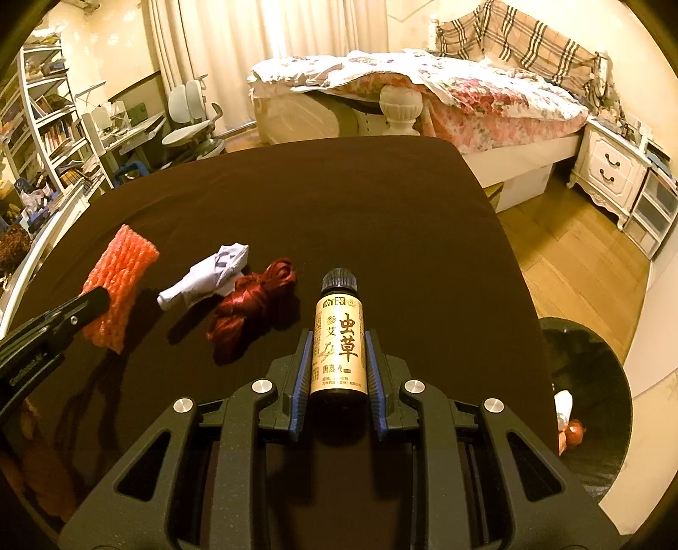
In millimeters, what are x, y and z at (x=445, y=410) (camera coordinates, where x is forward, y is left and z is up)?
(65, -31, -40)

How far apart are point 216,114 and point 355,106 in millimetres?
2027

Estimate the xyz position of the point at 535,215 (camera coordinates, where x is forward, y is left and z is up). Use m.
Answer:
(1.054, -1.016, 0.299)

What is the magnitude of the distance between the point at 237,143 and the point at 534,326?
2.669 metres

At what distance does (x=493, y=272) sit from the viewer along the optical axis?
0.500 feet

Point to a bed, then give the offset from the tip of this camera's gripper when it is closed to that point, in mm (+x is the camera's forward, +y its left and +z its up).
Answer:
(458, 97), offset (358, -290, 470)

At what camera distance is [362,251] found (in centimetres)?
17.9

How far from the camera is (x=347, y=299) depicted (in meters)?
0.123

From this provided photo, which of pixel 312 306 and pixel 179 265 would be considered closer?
pixel 312 306

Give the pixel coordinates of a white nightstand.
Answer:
(610,165)

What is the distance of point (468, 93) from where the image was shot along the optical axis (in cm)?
49.1

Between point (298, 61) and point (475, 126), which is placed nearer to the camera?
point (475, 126)

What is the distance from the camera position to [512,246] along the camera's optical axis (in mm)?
942

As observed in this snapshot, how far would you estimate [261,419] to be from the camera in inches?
2.59

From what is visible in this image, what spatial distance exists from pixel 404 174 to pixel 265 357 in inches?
8.21

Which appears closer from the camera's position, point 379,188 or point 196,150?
point 379,188

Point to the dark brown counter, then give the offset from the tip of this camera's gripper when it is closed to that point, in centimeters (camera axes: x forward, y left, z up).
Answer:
(322, 203), offset (9.5, 1.6, 9.8)

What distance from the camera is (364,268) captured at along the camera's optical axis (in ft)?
0.555

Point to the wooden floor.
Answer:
(568, 262)

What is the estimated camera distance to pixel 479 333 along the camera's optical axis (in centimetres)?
12.7

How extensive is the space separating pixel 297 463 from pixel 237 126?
2.936 metres
